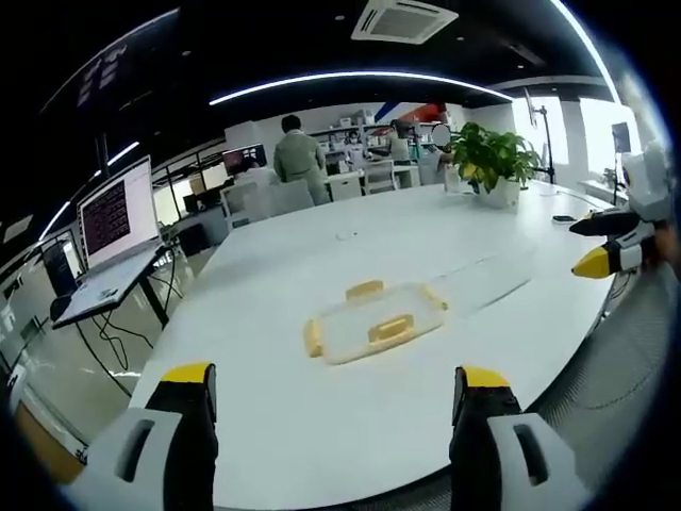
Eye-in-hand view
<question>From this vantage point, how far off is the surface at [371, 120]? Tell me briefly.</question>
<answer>About 5022 mm.</answer>
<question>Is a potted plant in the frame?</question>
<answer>Yes.</answer>
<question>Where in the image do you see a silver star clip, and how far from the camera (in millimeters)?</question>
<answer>I'd need a view that shows the silver star clip, and this one doesn't.</answer>
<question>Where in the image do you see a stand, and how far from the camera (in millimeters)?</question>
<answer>[155, 301], 561 mm</answer>
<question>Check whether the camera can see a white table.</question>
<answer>Yes.</answer>
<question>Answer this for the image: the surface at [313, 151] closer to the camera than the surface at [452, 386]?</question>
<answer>No.</answer>
